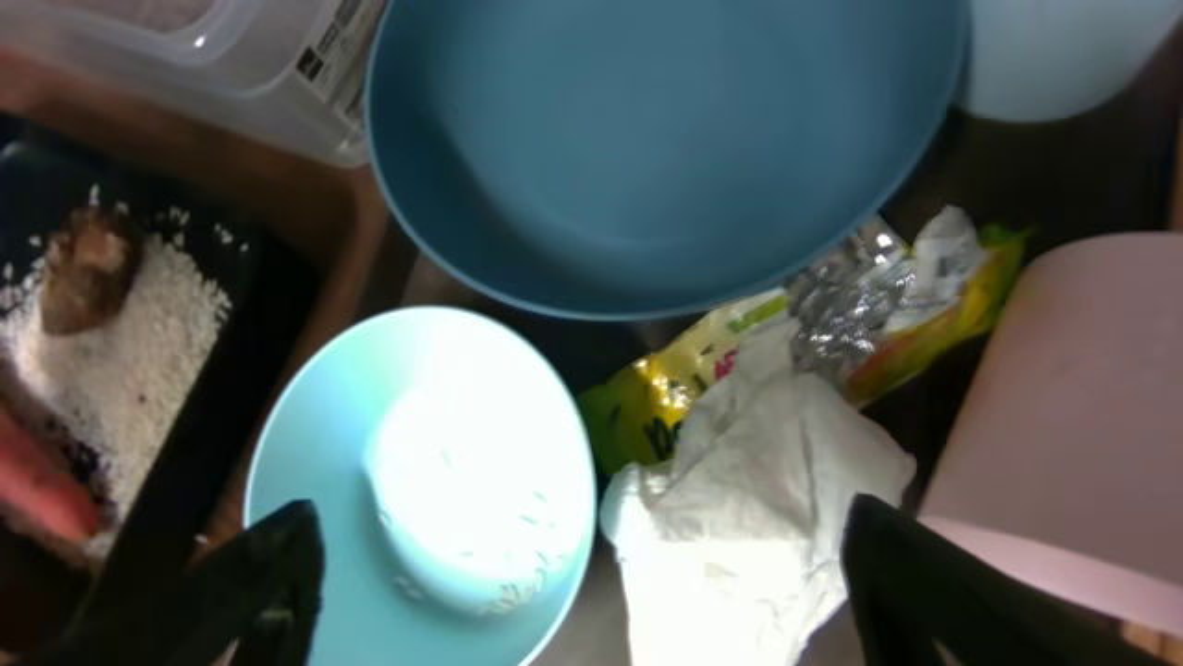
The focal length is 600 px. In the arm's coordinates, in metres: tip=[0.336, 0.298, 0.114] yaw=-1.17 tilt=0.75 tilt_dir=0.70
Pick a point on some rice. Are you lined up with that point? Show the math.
Rice: pixel (108, 376)
Spot straight below the gripper: (668, 530)
Offset right in the picture ≈ -0.267 m
Offset up in the picture ≈ 0.063 m
Picture right, in the arm's axes = (cos(yaw), sin(yaw)) = (cos(-1.17), sin(-1.17)) = (0.390, -0.921)
Picture up, in the arm's axes = (-sin(yaw), cos(yaw)) = (0.921, 0.390)
Move = offset right · picture right + offset up · picture up = -0.267 · (0.390, -0.921) + 0.063 · (0.921, 0.390) = (-0.046, 0.270) m
New position = tip + move = (0.336, 0.298) + (-0.046, 0.270) = (0.290, 0.568) m
Length of the move = √((-0.046)² + 0.270²) = 0.274 m
Lined up (within 0.02 m)? 0.274 ≥ 0.02, so no
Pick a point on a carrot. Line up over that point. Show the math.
Carrot: pixel (43, 493)
Spot straight below the gripper: (668, 530)
Offset right in the picture ≈ -0.269 m
Offset up in the picture ≈ 0.010 m
Picture right, in the arm's axes = (cos(yaw), sin(yaw)) = (cos(-1.17), sin(-1.17)) = (0.390, -0.921)
Picture up, in the arm's axes = (-sin(yaw), cos(yaw)) = (0.921, 0.390)
Move = offset right · picture right + offset up · picture up = -0.269 · (0.390, -0.921) + 0.010 · (0.921, 0.390) = (-0.096, 0.252) m
New position = tip + move = (0.336, 0.298) + (-0.096, 0.252) = (0.240, 0.550) m
Length of the move = √((-0.096)² + 0.252²) = 0.270 m
Already lined up (within 0.02 m)? 0.270 ≥ 0.02, so no
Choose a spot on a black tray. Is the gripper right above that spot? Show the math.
Black tray: pixel (50, 169)
Spot straight below the gripper: (668, 530)
Offset right in the picture ≈ -0.343 m
Offset up in the picture ≈ 0.185 m
Picture right, in the arm's axes = (cos(yaw), sin(yaw)) = (cos(-1.17), sin(-1.17)) = (0.390, -0.921)
Picture up, in the arm's axes = (-sin(yaw), cos(yaw)) = (0.921, 0.390)
Move = offset right · picture right + offset up · picture up = -0.343 · (0.390, -0.921) + 0.185 · (0.921, 0.390) = (0.037, 0.388) m
New position = tip + move = (0.336, 0.298) + (0.037, 0.388) = (0.373, 0.686) m
Length of the move = √(0.037² + 0.388²) = 0.390 m
Lined up (within 0.02 m)? 0.390 ≥ 0.02, so no
